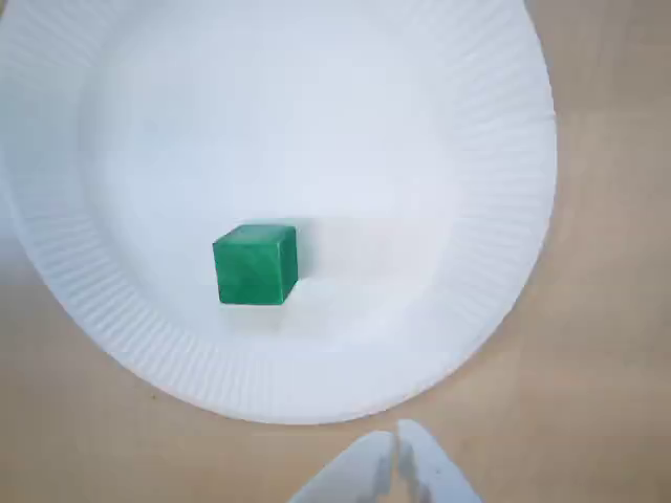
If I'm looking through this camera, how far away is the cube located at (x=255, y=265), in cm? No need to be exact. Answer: 12 centimetres.
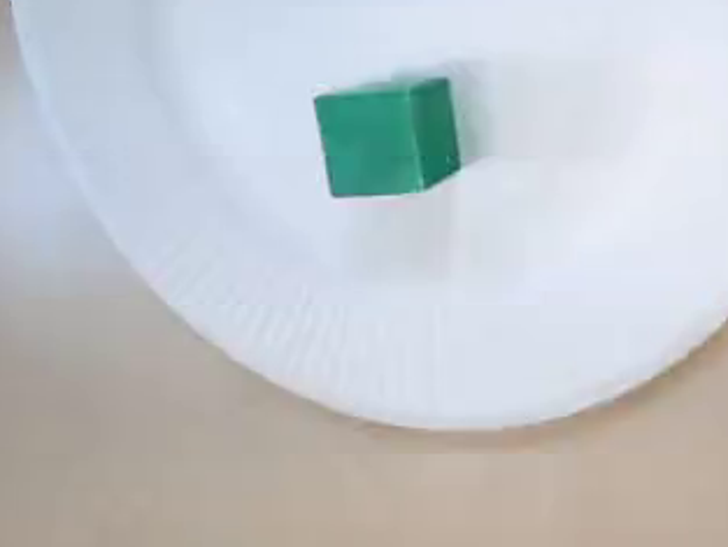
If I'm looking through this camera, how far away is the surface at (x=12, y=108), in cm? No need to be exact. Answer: 23 centimetres.
